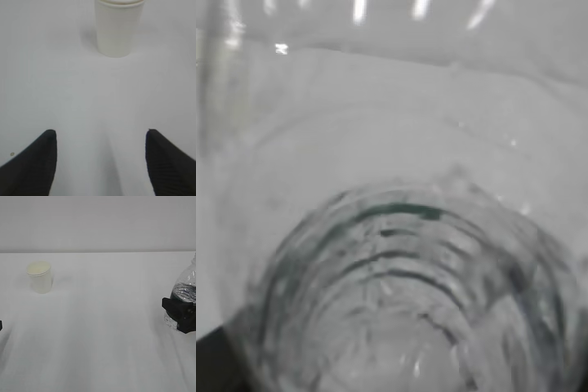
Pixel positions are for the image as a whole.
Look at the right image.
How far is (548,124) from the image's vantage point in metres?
0.360

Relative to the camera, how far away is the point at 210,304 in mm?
274

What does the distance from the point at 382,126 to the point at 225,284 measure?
0.183m

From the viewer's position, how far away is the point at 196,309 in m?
0.273

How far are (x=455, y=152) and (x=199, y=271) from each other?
21.8 cm

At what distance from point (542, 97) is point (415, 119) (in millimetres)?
128

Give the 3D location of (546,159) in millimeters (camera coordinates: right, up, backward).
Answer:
(129, 31, -332)

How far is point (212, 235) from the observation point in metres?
0.321

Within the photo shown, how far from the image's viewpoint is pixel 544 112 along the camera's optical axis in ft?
1.215

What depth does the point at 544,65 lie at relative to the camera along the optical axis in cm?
40.6

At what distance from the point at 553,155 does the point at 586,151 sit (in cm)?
3.0

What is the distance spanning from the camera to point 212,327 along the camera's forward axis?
10.25 inches

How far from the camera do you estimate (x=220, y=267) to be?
0.297 meters

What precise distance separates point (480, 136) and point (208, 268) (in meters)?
0.243

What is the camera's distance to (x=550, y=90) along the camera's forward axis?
0.391m

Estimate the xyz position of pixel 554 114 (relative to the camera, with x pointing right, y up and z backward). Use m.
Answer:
(0.152, 0.076, -0.368)

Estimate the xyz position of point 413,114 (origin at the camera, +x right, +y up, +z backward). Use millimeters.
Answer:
(20, 77, -375)
